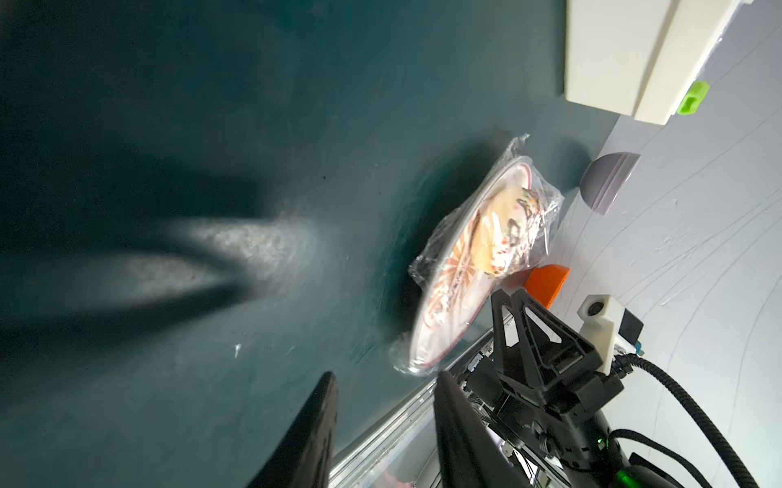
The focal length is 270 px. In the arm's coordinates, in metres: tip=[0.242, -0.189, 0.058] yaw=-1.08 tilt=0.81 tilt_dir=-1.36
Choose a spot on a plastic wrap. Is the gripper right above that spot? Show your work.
Plastic wrap: at (487, 241)
Where the gripper would land: (308, 307)
Error right in the picture ≈ 0.111 m
Error up in the picture ≈ -0.012 m, after correcting for the viewing angle (in raw pixels, the point is above the landing spot)
Picture right, in the arm's axes = (cos(yaw), sin(yaw)) = (cos(-1.08), sin(-1.08)) = (0.471, -0.882)
Picture up, in the arm's axes = (-sin(yaw), cos(yaw)) = (0.882, 0.471)
Move = error right · picture right + error up · picture up = 0.111 · (0.471, -0.882) + (-0.012) · (0.882, 0.471) = (0.042, -0.104) m
New position = tip + move = (0.242, -0.189) + (0.042, -0.104) = (0.284, -0.293) m
Distance to move = √(0.042² + (-0.104)²) = 0.112 m
Lined up (within 0.02 m)? 0.112 ≥ 0.02, so no
